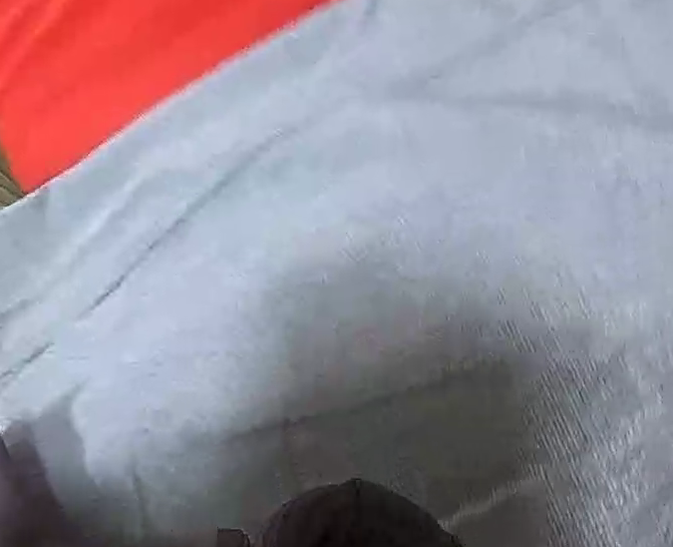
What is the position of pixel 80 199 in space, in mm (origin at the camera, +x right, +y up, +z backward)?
(-151, 48, -344)

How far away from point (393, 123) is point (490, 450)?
0.149 meters

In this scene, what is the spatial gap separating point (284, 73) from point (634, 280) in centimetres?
21.1

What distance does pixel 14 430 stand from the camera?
0.890 ft

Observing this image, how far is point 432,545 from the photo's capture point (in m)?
0.122

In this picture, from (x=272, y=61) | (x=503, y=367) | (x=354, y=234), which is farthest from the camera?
(x=272, y=61)

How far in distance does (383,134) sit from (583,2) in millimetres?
112

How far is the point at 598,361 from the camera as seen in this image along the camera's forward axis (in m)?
0.159

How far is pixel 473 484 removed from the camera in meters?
0.151

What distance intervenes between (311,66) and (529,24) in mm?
112

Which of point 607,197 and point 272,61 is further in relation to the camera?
point 272,61

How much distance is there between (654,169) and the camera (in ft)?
0.597

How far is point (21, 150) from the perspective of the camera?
0.419 metres

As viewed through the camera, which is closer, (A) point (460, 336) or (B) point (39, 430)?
(A) point (460, 336)

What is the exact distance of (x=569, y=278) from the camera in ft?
0.583

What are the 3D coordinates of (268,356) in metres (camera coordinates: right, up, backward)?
(-0.024, -0.030, -0.219)

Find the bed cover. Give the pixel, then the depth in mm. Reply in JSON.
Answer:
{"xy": [550, 281], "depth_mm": 180}

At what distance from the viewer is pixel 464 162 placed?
224 mm
